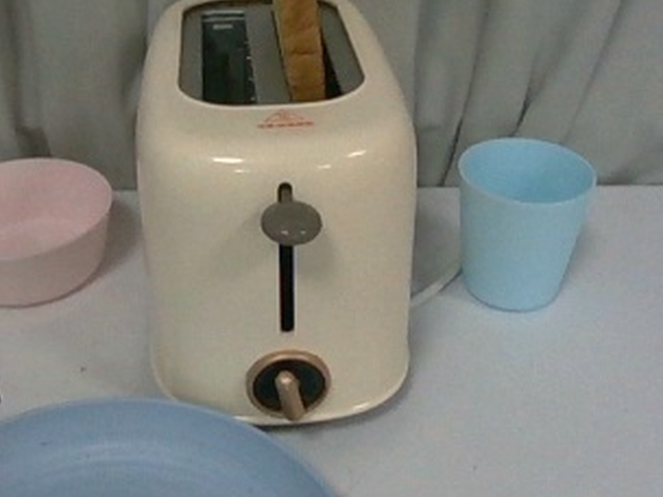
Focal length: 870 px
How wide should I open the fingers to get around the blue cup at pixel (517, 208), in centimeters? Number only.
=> 6.4
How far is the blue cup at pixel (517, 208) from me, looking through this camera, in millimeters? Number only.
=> 463
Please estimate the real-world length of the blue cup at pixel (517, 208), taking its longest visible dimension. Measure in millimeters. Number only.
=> 102
